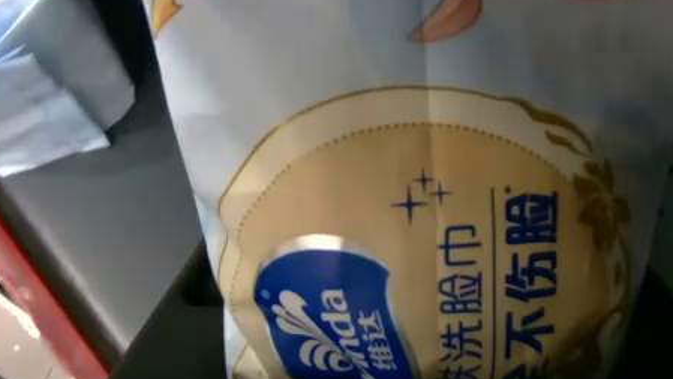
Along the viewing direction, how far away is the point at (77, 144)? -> The depth is 22.7 centimetres.
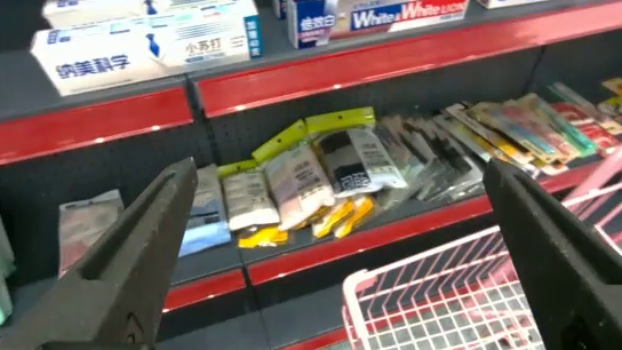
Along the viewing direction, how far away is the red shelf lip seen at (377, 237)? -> The depth is 75.0 centimetres.
